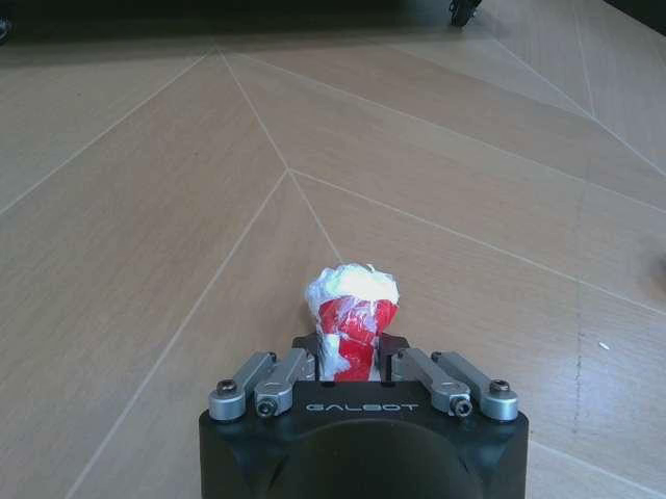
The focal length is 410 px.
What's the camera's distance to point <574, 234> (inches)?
13.7

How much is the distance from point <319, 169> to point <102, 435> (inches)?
9.2

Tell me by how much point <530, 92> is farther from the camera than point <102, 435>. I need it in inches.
12.1

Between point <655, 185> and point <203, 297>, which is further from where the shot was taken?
point <655, 185>

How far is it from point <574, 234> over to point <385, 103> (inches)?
8.6

